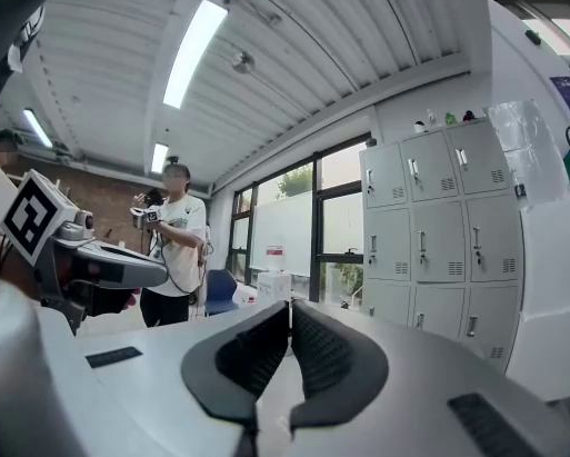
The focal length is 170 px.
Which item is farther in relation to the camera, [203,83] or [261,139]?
[261,139]

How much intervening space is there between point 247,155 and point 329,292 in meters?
2.997

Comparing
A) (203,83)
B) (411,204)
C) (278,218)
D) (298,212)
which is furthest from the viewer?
(278,218)

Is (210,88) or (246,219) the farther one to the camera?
(246,219)

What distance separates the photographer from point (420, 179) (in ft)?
2.714

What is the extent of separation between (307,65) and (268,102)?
29.09 inches

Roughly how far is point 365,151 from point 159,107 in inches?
113.09

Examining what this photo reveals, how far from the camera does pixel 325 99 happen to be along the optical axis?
1828 mm

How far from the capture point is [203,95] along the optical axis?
68.22 inches

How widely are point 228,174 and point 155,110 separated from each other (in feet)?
7.868

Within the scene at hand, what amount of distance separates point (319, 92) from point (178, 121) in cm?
225.9

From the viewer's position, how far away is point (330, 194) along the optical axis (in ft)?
7.261

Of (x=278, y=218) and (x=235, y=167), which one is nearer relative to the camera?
(x=278, y=218)

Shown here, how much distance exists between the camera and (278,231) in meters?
3.003

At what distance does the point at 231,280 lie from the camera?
2260mm

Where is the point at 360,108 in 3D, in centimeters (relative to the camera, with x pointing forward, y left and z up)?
(164.5, -91.8, 145.1)

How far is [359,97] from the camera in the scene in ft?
5.153

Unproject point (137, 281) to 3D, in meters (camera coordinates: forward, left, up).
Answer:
(0.140, 0.154, -0.058)

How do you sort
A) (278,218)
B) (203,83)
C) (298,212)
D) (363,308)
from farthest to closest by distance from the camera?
(278,218), (298,212), (203,83), (363,308)

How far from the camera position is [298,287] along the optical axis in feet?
8.281

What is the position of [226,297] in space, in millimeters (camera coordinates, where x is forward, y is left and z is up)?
(2172, 806, -951)

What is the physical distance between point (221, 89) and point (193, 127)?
1.016 metres

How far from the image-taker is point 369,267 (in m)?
1.018
